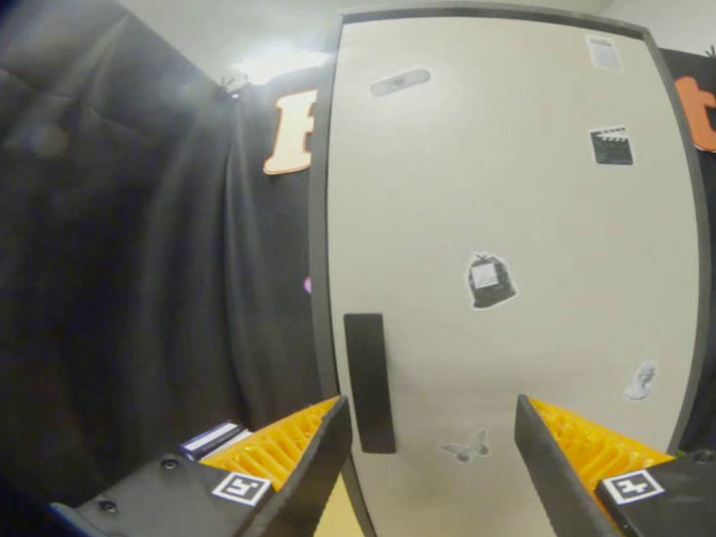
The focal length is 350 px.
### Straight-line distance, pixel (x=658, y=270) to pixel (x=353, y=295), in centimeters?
26.7 centimeters

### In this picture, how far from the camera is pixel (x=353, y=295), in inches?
11.1 inches

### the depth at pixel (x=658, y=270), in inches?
8.7 inches

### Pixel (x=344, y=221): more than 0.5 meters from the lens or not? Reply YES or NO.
NO

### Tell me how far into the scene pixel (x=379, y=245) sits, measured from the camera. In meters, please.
0.277 meters

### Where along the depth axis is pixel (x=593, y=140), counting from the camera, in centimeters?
23.4 centimeters

